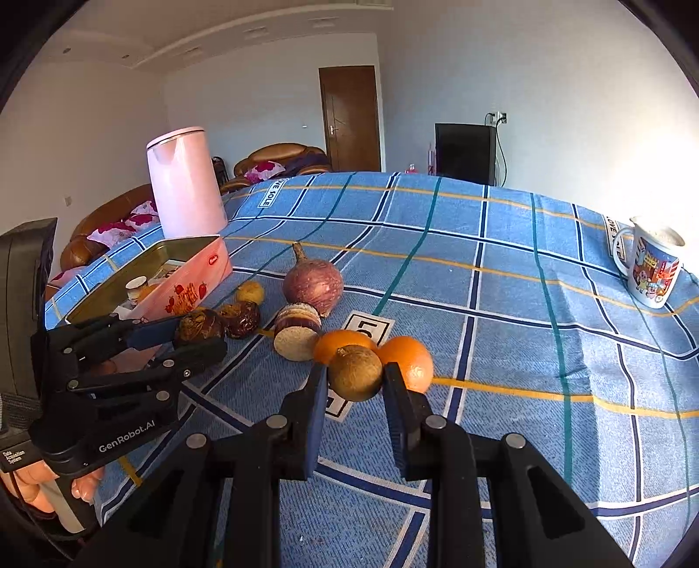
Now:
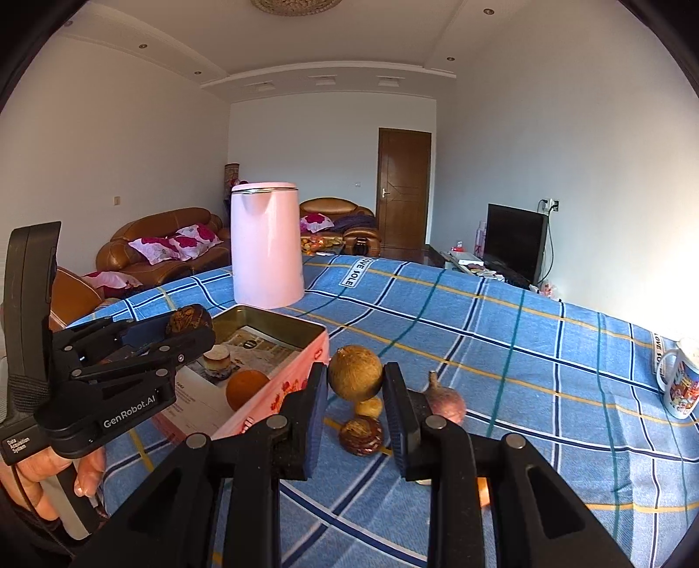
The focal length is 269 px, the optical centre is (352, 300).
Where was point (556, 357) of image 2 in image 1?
[481, 236]
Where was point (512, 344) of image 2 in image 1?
[427, 227]
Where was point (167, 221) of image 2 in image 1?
[120, 205]
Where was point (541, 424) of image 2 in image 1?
[452, 297]
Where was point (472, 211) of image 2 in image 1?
[424, 134]
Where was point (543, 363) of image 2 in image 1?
[464, 243]
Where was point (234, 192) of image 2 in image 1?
[148, 150]
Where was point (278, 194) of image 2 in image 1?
[185, 138]
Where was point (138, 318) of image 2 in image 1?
[87, 286]
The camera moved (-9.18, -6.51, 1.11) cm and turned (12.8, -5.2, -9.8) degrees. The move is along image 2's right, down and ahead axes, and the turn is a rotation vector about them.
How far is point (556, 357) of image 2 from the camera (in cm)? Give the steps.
Same point in image 1: (481, 236)
Lens distortion: too large to triangulate
Depth ≈ 30.6 cm
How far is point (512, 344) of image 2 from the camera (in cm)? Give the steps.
Same point in image 1: (427, 227)
Lens distortion: too large to triangulate
Depth ≈ 34.4 cm
